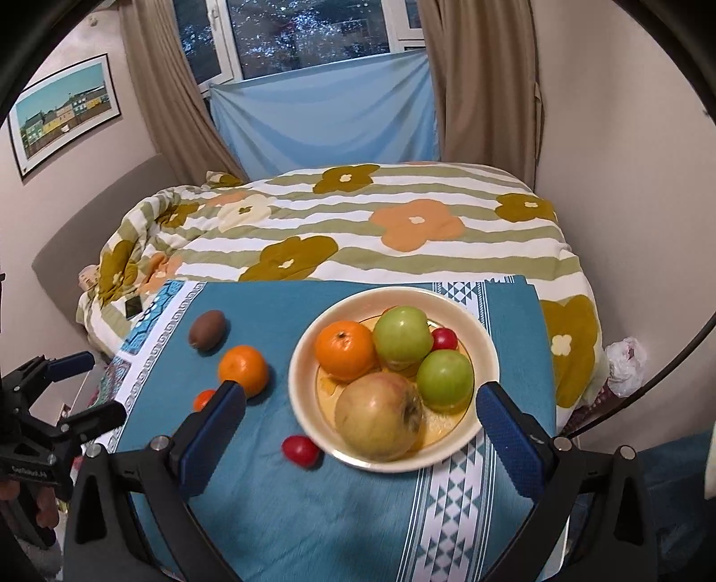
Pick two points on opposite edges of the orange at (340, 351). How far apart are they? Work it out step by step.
Real size ≈ 5.5 cm
Opposite edges: (316, 357), (373, 345)
Size in pixels = √((373 - 316)² + (357 - 345)²) = 58 px
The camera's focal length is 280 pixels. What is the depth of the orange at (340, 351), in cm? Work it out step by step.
Depth = focal length · real size / size in pixels = 280 · 5.5 / 58 = 26.6 cm
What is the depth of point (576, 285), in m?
0.485
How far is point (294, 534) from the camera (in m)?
0.175
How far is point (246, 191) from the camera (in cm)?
113.8
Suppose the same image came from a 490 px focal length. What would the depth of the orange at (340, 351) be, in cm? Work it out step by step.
Depth = focal length · real size / size in pixels = 490 · 5.5 / 58 = 46.5 cm
